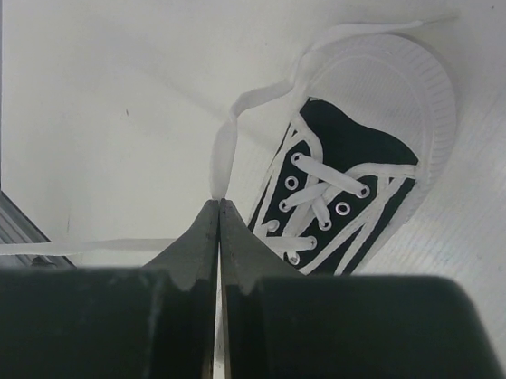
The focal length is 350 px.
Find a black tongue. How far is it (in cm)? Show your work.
Location: (351, 144)
Edge pixels: (340, 171), (364, 126)
Size in pixels = √((364 − 340)² + (171 − 126)²) = 51 px
Actual size ≈ 3.0 cm
Depth = focal length × actual size / size in pixels = 350 × 3.0 / 51 = 20.6 cm
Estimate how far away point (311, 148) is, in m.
0.217
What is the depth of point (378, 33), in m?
0.226
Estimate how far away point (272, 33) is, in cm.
26.8
